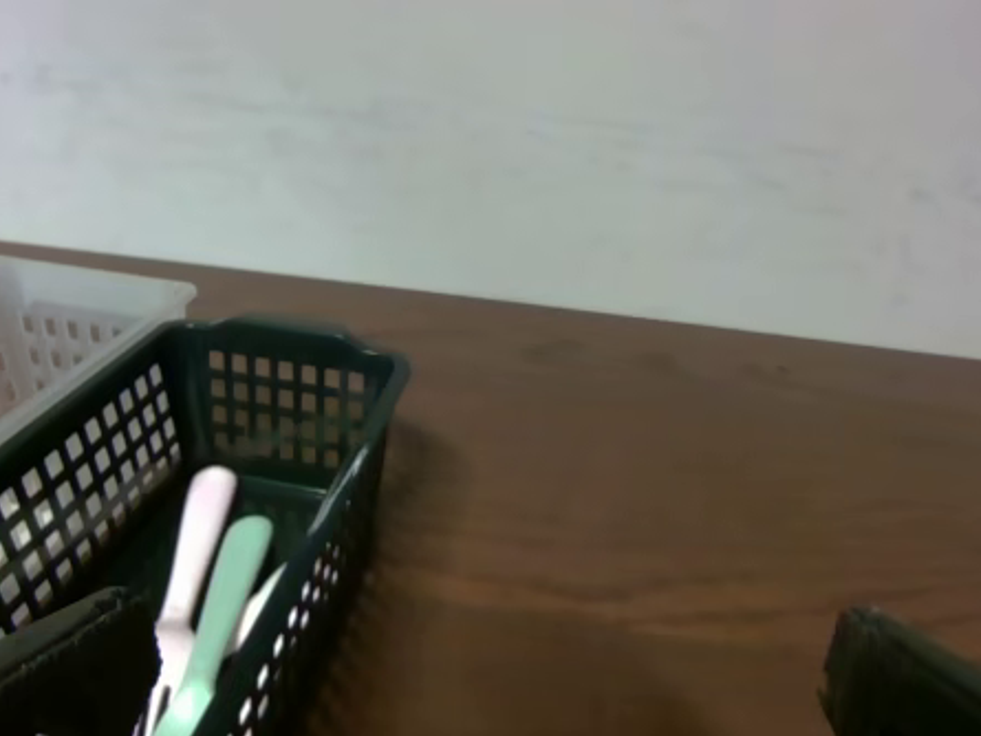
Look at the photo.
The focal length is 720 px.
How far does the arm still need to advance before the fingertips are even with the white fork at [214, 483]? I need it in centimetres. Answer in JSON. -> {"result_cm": 25.1}
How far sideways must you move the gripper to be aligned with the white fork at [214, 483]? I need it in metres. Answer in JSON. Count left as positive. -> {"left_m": 0.145}
